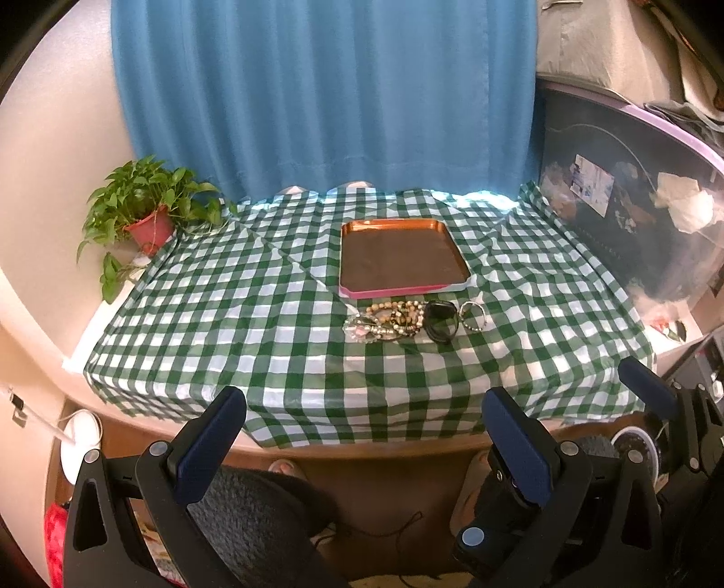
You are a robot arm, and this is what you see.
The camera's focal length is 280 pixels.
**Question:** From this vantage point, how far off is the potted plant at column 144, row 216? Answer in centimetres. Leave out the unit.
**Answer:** 56.6

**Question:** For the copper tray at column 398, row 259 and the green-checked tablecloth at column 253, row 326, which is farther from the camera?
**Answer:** copper tray

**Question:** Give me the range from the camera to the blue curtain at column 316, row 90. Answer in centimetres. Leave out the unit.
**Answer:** 55.8

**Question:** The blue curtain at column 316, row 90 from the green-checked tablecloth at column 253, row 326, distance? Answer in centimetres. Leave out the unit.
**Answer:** 61.0

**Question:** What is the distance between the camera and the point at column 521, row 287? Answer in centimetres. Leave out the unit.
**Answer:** 48.5

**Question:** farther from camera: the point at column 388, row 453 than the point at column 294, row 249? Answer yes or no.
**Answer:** yes

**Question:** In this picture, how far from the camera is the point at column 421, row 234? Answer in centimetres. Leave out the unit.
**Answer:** 64.1

